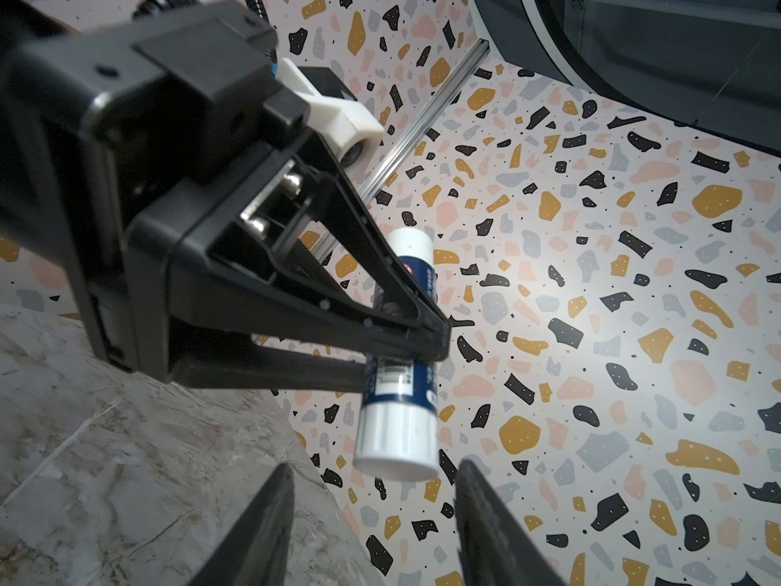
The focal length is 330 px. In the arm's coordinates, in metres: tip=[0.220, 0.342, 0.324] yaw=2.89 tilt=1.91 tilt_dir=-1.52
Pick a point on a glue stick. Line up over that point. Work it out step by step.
Glue stick: pixel (398, 426)
Going straight down, the gripper lands at: (372, 478)
Error right in the image ≈ -0.003 m
Error up in the image ≈ 0.000 m
Image right, in the arm's axes = (cos(yaw), sin(yaw)) = (cos(2.89), sin(2.89)) = (-0.969, 0.249)
Image up, in the arm's axes = (-sin(yaw), cos(yaw)) = (-0.249, -0.969)
Move = error right * image right + error up * image up = -0.003 * (-0.969, 0.249) + 0.000 * (-0.249, -0.969) = (0.003, -0.001) m
Target = tip + move = (0.220, 0.342) + (0.003, -0.001) = (0.223, 0.341) m
Length of the move = sqrt(0.003^2 + (-0.001)^2) = 0.003 m
Lined up before the move (within 0.02 m)? 0.003 < 0.02, so yes
